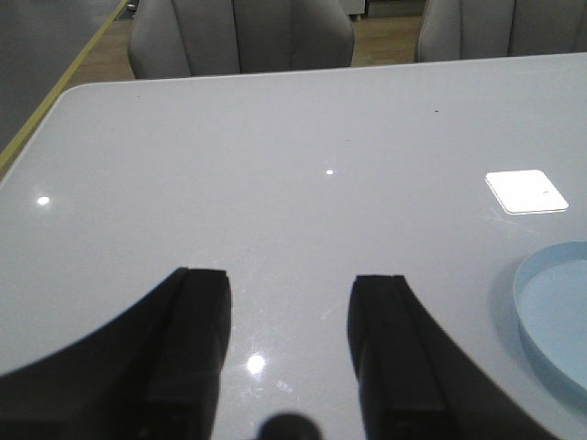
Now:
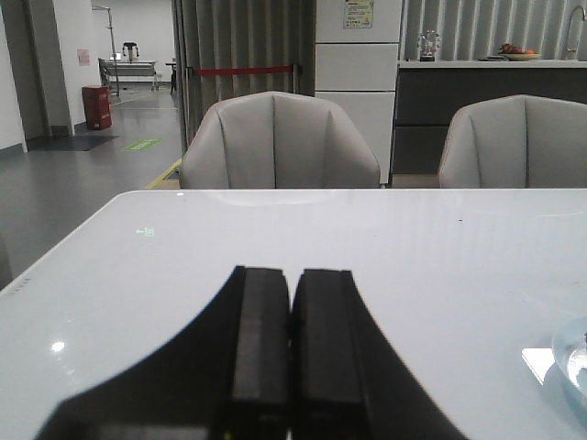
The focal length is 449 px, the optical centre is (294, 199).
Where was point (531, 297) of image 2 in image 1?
[499, 215]
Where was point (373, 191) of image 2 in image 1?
[345, 71]
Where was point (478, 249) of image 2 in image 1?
[452, 153]
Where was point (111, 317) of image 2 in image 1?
[80, 271]
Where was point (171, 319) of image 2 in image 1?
[142, 269]
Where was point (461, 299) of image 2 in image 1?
[431, 222]
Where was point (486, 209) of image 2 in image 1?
[465, 92]
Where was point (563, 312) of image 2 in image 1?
[528, 232]
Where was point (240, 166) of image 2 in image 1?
[197, 35]
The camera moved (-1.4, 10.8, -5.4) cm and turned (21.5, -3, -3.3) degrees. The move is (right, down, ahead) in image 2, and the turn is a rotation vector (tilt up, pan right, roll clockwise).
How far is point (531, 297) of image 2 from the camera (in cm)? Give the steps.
In image 1: (499, 215)
Lens distortion: small
Corrected for the turn = (499, 215) rotated by (-21.5, 3, 3.3) degrees = (543, 412)
Disparity in y = 412 - 297 = 115 px
Pixels from centre = 412 - 199 = 213 px
Depth = (focal length * move down - pixels from centre * move ahead) / disparity = (449 * 10.8 - 213 * (-5.4)) / 115 = (4849.2 - (-1150.2)) / 115 = 5999.4 / 115 = 52.2 cm
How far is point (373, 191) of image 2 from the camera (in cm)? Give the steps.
In image 1: (345, 71)
Lens distortion: small
Corrected for the turn = (345, 71) rotated by (-21.5, 3, 3.3) degrees = (369, 246)
Disparity in y = 246 - 191 = 55 px
Pixels from centre = 246 - 199 = 47 px
Depth = (focal length * move down - pixels from centre * move ahead) / disparity = (449 * 10.8 - 47 * (-5.4)) / 55 = (4849.2 - (-253.8)) / 55 = 5103 / 55 = 92.8 cm
